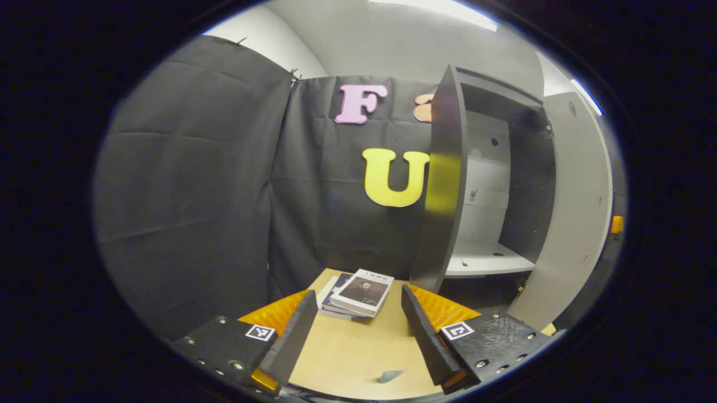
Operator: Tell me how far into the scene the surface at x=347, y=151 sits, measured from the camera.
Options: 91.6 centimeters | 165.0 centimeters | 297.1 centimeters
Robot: 91.6 centimeters
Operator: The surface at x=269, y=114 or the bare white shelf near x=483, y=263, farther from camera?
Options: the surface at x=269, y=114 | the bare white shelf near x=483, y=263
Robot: the surface at x=269, y=114
